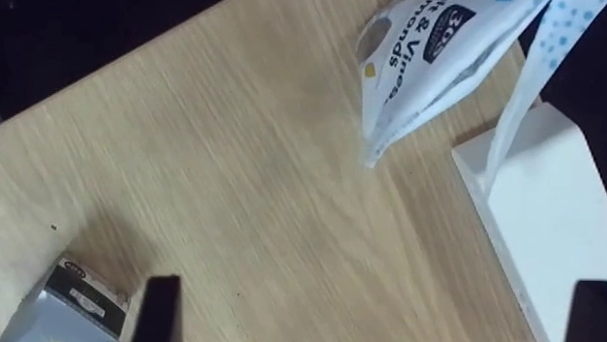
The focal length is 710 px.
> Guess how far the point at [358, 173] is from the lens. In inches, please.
Around 21.7 inches.
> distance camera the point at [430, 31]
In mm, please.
Around 433 millimetres.
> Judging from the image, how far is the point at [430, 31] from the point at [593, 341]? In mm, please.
Around 304 millimetres.
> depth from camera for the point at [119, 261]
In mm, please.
Around 546 millimetres.
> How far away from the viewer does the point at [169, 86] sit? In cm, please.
Around 51.8 centimetres.
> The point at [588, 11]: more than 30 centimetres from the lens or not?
Yes.
